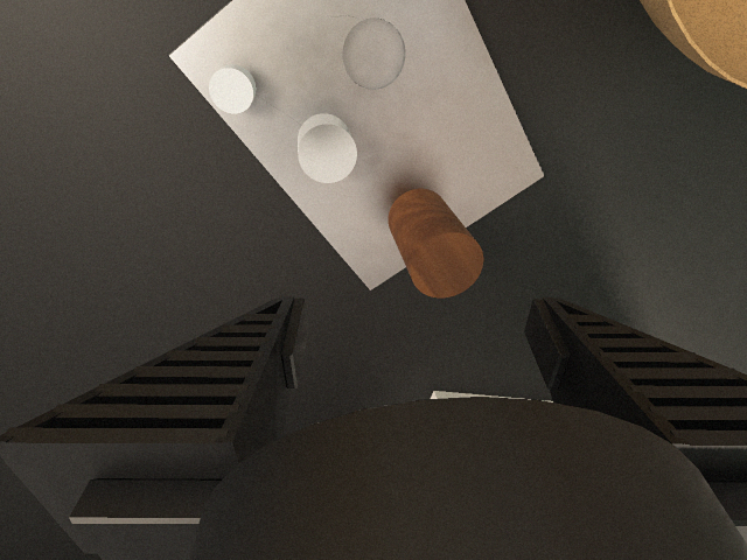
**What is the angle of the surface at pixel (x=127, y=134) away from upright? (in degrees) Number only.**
90

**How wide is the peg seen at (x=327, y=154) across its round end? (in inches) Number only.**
1

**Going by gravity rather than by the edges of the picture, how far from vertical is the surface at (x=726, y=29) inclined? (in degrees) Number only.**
37

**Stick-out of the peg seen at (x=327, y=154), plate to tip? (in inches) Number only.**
1

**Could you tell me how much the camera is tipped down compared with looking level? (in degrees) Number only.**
57

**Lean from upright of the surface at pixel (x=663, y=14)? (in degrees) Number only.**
10

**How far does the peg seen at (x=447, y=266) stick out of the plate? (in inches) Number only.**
2

